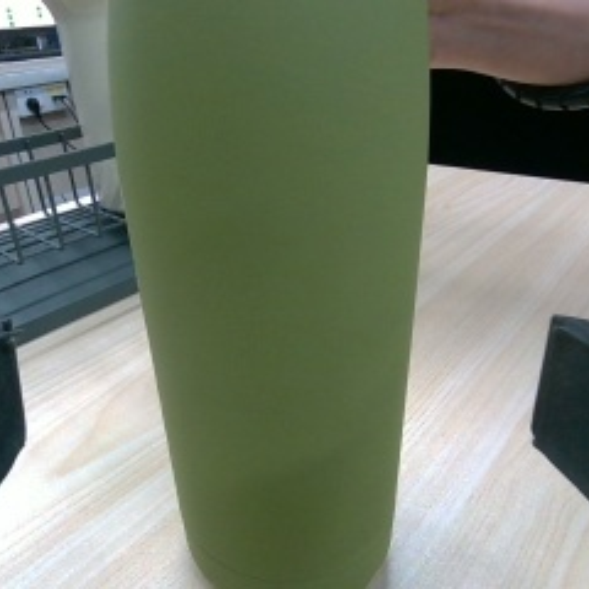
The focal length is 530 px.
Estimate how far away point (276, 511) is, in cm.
13.2
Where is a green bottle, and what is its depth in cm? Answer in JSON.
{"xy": [273, 281], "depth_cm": 10.2}
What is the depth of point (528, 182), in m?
0.52
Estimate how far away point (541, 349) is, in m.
0.27
